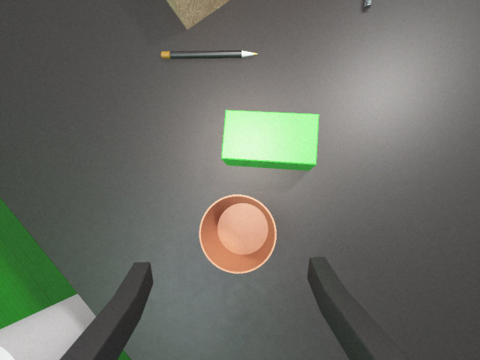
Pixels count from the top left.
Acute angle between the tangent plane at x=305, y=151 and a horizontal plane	0 deg
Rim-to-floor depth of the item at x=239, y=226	1.8 in
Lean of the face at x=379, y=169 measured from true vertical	90 deg
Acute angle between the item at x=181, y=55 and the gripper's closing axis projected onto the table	4 deg
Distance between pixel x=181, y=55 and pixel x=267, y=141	5.3 in
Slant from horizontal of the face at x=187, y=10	90 deg
